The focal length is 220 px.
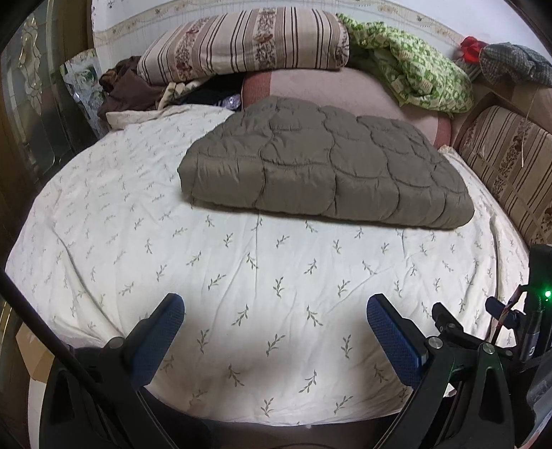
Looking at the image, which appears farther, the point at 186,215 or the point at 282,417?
the point at 186,215

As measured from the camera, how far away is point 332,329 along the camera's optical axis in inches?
8.54

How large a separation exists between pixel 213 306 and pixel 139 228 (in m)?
0.18

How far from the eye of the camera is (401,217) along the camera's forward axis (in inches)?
12.05

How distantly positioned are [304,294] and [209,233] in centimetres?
16.2

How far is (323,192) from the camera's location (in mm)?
294

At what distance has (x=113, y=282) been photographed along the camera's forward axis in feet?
0.75

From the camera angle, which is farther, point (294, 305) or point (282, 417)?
point (294, 305)

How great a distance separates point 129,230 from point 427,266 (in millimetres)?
475

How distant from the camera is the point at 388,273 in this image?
10.66 inches

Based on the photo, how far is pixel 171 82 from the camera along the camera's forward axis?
0.62 meters

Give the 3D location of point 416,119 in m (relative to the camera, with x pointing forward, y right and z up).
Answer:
(0.601, 0.499, 0.380)

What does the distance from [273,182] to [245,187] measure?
1.52 inches

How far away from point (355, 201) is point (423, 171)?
159 mm

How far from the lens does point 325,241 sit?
31.1cm

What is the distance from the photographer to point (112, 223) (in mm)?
306

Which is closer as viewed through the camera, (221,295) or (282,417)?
(282,417)

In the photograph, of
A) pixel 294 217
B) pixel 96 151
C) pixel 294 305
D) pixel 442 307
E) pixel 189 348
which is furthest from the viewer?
pixel 96 151

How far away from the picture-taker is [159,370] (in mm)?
175

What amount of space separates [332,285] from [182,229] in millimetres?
228

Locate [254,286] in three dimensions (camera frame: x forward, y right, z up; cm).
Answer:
(25.3, -2.6, -7.3)

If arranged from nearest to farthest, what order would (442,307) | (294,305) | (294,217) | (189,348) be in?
(442,307), (189,348), (294,305), (294,217)

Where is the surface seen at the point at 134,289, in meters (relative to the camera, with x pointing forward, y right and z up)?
(0.231, -0.182, -0.081)
